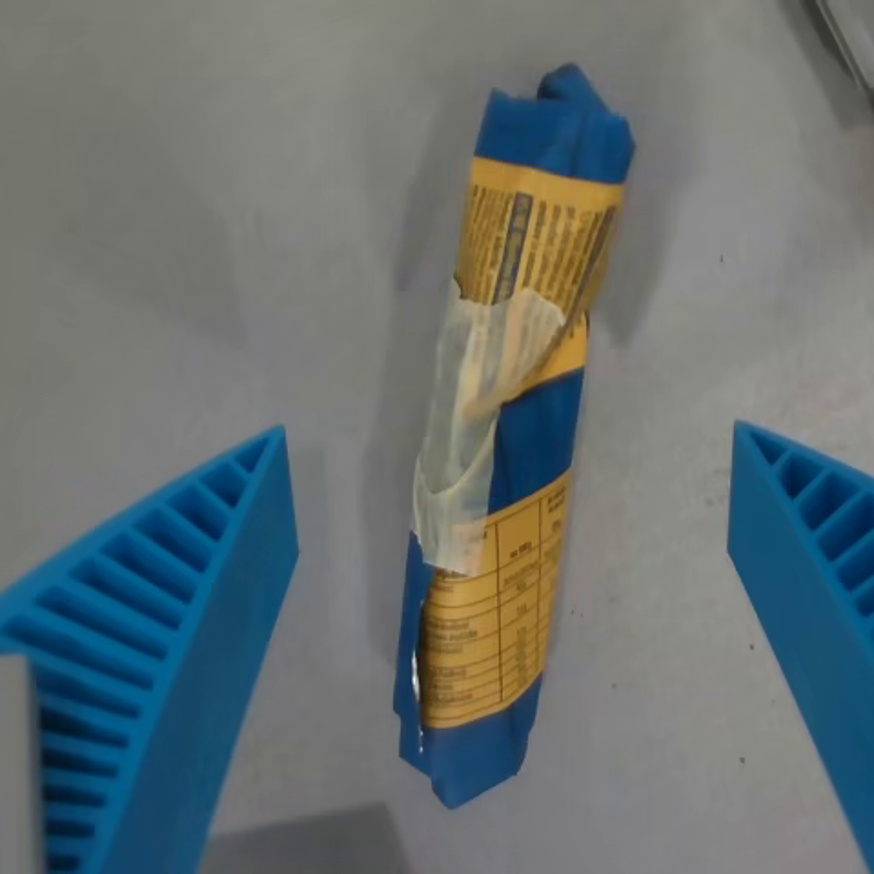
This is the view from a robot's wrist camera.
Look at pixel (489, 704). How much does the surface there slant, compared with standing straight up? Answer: around 57°
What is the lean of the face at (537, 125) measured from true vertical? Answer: around 48°
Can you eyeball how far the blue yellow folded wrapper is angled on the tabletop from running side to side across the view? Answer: around 84°
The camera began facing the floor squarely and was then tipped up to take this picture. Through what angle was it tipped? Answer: around 21°
